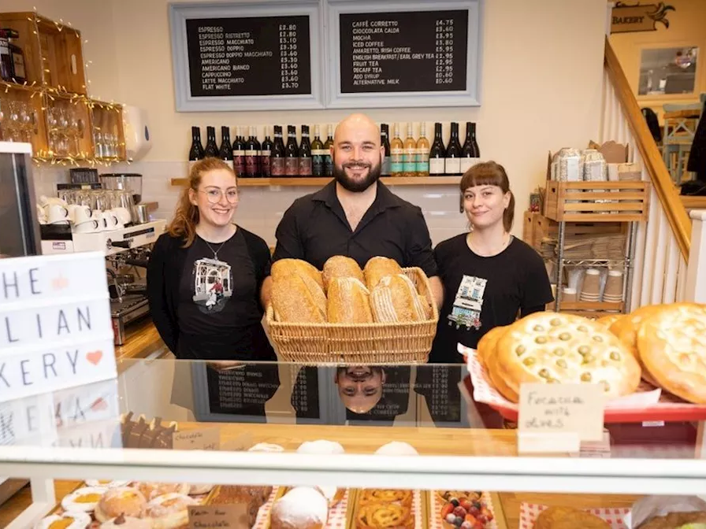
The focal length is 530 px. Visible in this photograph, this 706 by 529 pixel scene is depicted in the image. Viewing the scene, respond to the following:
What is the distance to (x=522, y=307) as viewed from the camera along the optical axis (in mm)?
2055

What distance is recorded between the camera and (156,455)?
2.68 ft

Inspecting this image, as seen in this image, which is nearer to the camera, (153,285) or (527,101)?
(153,285)

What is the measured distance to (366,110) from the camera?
374cm

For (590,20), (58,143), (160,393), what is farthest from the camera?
(590,20)

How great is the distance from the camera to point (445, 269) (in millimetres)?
2091

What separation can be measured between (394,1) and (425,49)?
1.24 feet

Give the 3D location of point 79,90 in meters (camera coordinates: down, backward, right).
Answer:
(-1.02, -3.11, -1.59)

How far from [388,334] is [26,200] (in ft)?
2.98

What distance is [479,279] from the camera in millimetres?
1974

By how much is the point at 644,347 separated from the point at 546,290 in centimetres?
120

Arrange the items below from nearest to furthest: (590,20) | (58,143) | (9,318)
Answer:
1. (9,318)
2. (58,143)
3. (590,20)

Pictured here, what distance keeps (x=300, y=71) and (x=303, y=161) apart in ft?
2.06

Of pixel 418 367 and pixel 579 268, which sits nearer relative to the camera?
pixel 418 367

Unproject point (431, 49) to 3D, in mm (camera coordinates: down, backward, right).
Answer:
(-1446, -3571, 530)

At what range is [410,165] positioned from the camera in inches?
140

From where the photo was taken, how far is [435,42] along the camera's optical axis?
11.7 ft

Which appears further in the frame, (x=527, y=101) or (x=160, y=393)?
(x=527, y=101)

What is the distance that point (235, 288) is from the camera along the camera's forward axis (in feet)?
6.79

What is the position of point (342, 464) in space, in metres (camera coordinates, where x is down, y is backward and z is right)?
(0.29, -0.78, -0.02)

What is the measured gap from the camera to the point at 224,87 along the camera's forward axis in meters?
3.77

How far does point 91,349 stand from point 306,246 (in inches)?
52.1

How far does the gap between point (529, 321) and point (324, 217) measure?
1.42 metres
